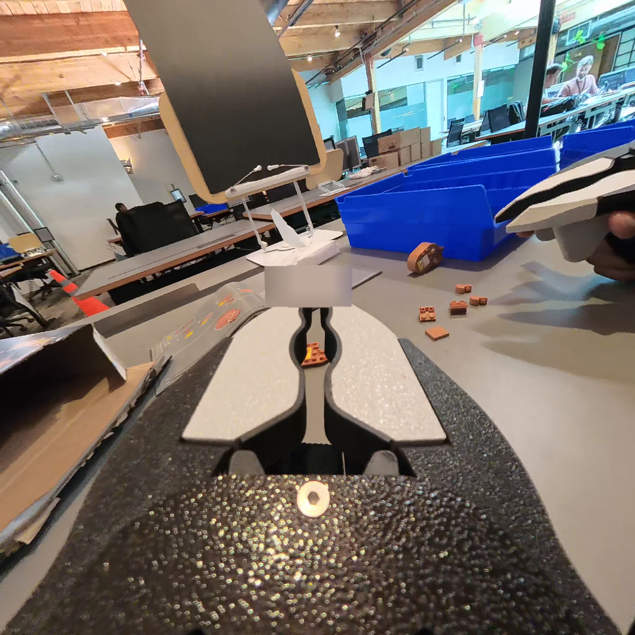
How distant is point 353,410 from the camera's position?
0.069 metres

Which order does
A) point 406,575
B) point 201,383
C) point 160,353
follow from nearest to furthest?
point 406,575
point 201,383
point 160,353

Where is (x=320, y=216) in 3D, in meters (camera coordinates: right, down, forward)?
(0.022, -0.789, 2.088)

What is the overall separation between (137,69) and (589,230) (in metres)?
7.300

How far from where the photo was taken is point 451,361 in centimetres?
22.9

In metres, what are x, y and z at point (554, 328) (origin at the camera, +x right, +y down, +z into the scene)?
(0.207, 0.010, 0.233)

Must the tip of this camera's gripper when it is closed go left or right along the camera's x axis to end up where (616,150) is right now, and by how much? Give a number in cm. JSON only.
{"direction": "right", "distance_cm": 25.8}

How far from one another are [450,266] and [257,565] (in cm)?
40.8

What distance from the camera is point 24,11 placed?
3.262 m

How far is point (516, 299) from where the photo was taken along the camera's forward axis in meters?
0.282

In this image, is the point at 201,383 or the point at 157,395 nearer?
the point at 201,383

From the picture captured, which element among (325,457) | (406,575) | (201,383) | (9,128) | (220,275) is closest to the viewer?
(406,575)

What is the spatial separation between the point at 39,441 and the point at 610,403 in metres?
0.483

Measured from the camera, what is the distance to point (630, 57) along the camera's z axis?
14.163 ft

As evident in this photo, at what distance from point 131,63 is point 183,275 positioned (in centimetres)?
563.4

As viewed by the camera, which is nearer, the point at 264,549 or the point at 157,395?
the point at 264,549

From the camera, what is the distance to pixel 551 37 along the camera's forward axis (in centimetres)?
106.6

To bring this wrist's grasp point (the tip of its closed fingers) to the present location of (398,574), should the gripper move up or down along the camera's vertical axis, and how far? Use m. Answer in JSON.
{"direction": "down", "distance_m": 0.050}

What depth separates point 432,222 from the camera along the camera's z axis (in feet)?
1.278

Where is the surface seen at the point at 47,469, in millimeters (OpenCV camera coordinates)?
(-236, 133, 233)

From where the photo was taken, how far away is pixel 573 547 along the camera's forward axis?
4.71 inches

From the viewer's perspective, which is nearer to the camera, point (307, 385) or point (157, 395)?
point (307, 385)

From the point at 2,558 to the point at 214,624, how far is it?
255mm

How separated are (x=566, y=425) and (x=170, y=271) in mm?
2104

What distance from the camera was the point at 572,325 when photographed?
23.2 centimetres

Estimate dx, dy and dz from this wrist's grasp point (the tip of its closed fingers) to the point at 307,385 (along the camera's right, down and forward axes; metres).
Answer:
(-0.008, 0.074, 0.105)

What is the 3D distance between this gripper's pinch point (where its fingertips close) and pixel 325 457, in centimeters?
11.5
